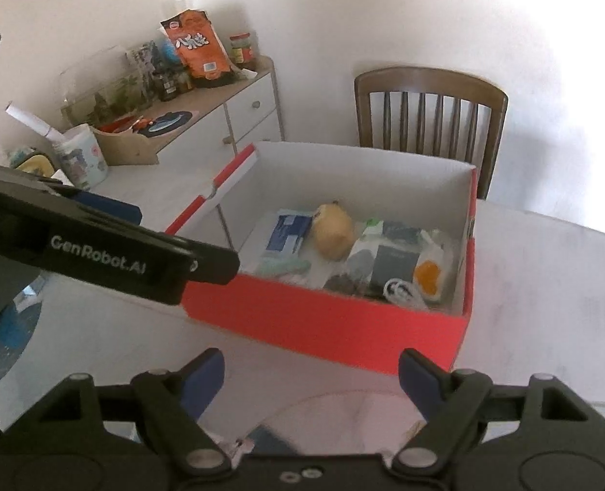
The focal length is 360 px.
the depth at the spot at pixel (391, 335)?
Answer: 26.0cm
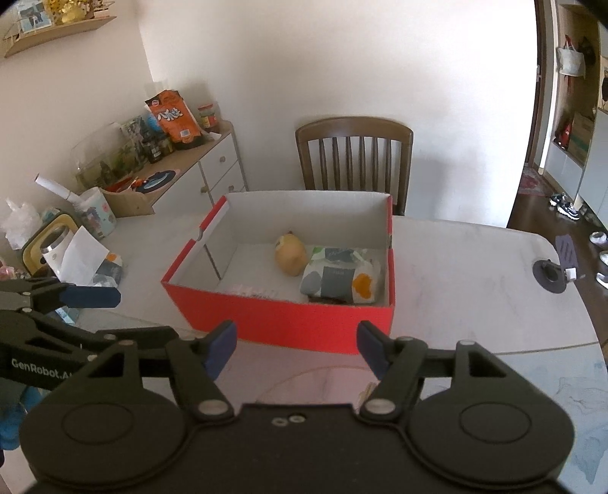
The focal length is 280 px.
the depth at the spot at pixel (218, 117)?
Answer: 107.7cm
